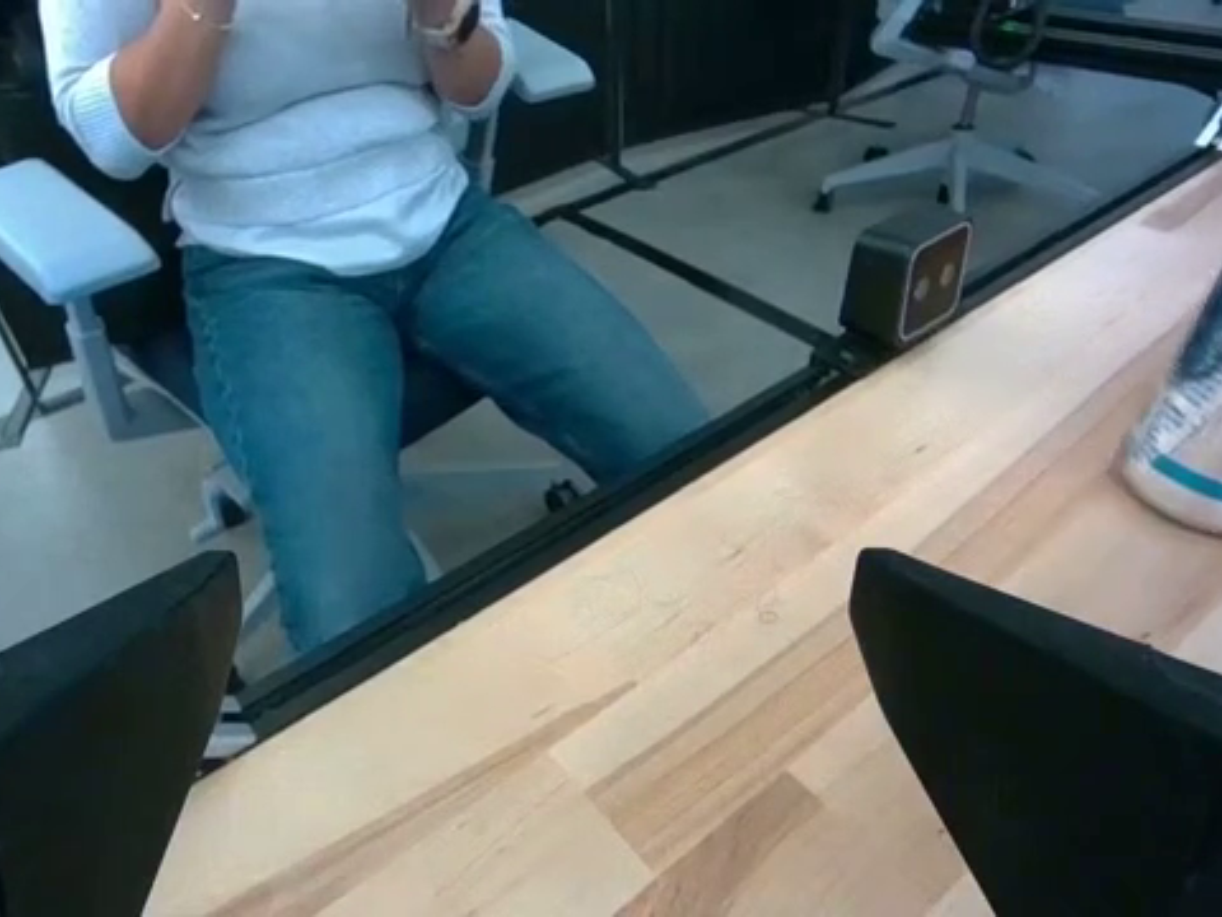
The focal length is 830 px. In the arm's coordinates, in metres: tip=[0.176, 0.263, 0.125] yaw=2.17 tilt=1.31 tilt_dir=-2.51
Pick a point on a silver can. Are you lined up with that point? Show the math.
Silver can: pixel (1215, 444)
Going straight down, the gripper lands: below the image
Gap right in the image ≈ 0.208 m
Gap up in the image ≈ 0.134 m
Image right, in the arm's axes = (cos(yaw), sin(yaw)) = (cos(2.17), sin(2.17)) = (-0.564, 0.826)
Image up, in the arm's axes = (-sin(yaw), cos(yaw)) = (-0.826, -0.564)
Move = gap right · image right + gap up · image up = 0.208 · (-0.564, 0.826) + 0.134 · (-0.826, -0.564) = (-0.228, 0.096) m
Goal = tip + move = (0.176, 0.263) + (-0.228, 0.096) = (-0.052, 0.359) m
Distance to move = √((-0.228)² + 0.096²) = 0.247 m
Lined up (within 0.02 m)? 0.247 ≥ 0.02, so no
